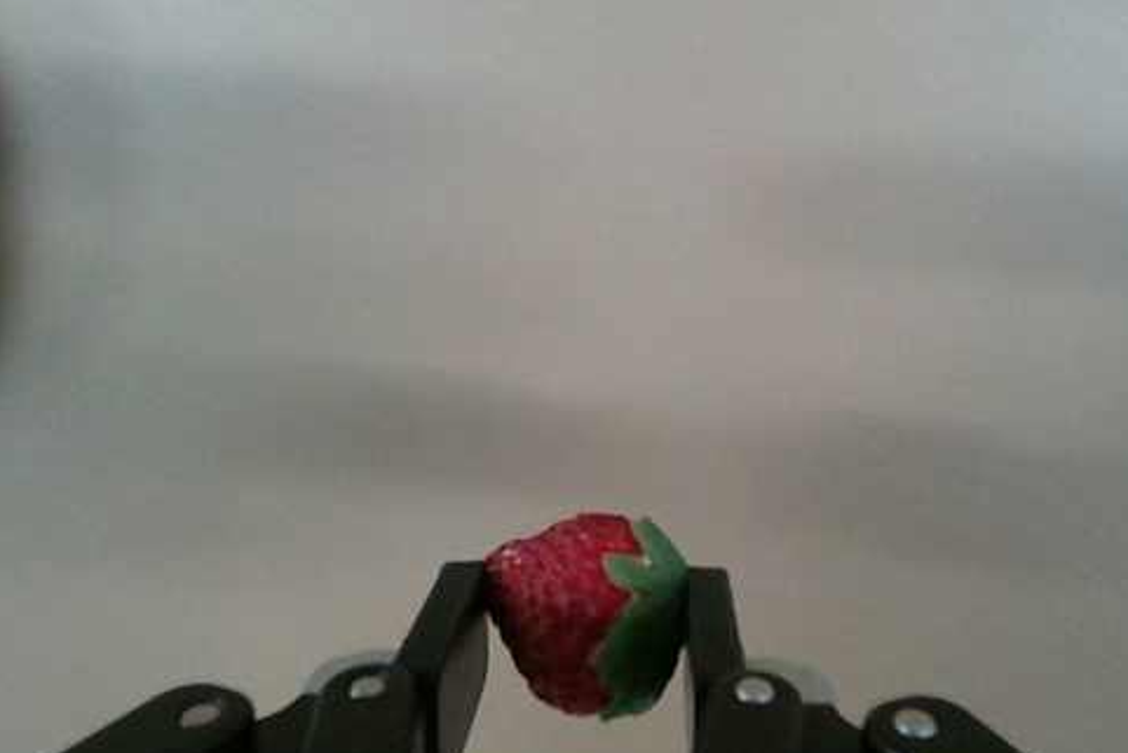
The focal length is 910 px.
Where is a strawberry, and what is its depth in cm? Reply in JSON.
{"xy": [582, 611], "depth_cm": 14.1}
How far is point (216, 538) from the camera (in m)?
0.272
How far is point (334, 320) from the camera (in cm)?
25.5
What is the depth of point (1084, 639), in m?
0.263
